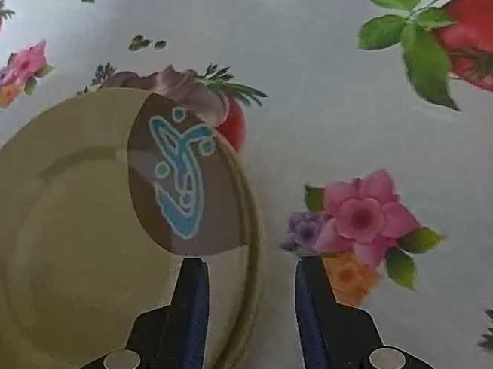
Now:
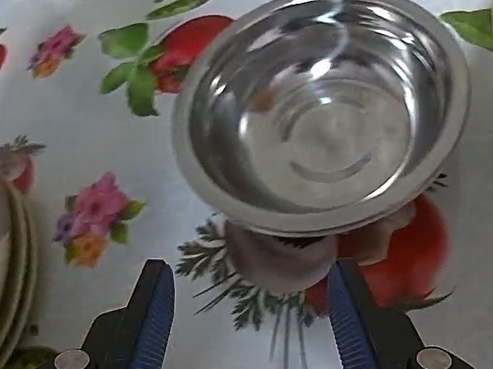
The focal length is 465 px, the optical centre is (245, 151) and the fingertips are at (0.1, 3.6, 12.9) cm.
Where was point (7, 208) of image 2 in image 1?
[231, 193]
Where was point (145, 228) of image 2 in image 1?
[439, 272]
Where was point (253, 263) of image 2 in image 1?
out of view
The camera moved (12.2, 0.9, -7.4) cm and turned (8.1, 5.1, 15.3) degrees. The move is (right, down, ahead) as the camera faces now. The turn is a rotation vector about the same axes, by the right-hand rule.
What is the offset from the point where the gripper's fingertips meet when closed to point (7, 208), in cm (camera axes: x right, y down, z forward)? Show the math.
In image 1: (231, 193)
Lens distortion: too large to triangulate
Depth by eye ≈ 22.9 cm
Right of the camera ≈ -13.0 cm
Down from the camera ≈ 3.1 cm
Offset = (right, down, depth) - fingertips = (-13.0, 3.1, 22.9) - (0.1, 3.6, 12.9) = (-13.1, -0.5, 10.0) cm
Between the fingers? no
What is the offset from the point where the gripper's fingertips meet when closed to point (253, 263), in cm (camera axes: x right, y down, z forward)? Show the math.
In image 1: out of view, so can't triangulate
Depth by eye ≈ 20.2 cm
Right of the camera = (x - centre x) × depth / focal length = (253 - 245) × 20.2 / 465 = 0.3 cm
Down from the camera = (y - centre y) × depth / focal length = (263 - 151) × 20.2 / 465 = 4.9 cm
Offset = (right, down, depth) - fingertips = (0.3, 4.9, 20.2) - (0.1, 3.6, 12.9) = (0.2, 1.3, 7.3) cm
Between the fingers? no
